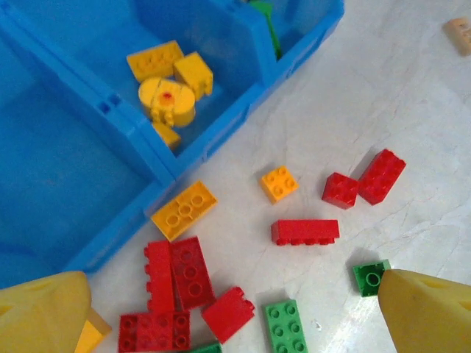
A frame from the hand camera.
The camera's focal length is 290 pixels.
If you crop this photo a little at a time from the top edge, which of the red lego seen at <226, 316> or the yellow-orange lego seen at <179, 215> gets cut off first?
Answer: the yellow-orange lego
If y coordinates were measured upward from the bottom edge of the photo, which of the red lego seen at <226, 316> or the yellow-orange lego seen at <179, 215> would have the larger y?
Answer: the yellow-orange lego
